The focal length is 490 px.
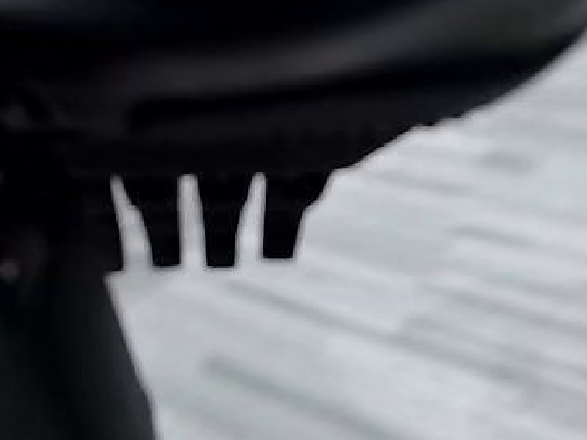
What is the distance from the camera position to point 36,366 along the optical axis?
0.226 feet

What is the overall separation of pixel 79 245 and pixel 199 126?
3.0 centimetres

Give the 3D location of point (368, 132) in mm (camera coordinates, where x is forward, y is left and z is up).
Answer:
(75, -10, 12)

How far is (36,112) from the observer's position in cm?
5.8

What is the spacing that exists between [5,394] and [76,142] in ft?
0.132

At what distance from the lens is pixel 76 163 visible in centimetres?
7.2

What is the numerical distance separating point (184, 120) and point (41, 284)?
3.3 cm

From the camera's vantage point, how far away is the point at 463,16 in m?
0.060

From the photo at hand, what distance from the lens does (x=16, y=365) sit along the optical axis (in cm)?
6.7

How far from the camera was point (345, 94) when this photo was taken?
6.5 cm

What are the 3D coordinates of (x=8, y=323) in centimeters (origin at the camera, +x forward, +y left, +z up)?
(6.5, 4.1, -1.5)

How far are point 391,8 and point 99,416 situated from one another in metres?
0.076

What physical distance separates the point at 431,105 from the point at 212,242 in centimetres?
9.3

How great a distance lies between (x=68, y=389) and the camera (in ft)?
0.243

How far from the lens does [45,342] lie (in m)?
0.070

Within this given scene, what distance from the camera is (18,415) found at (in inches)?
2.73

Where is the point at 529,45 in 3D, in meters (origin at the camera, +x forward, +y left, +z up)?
(0.066, -0.028, 0.021)

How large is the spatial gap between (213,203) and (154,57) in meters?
0.082
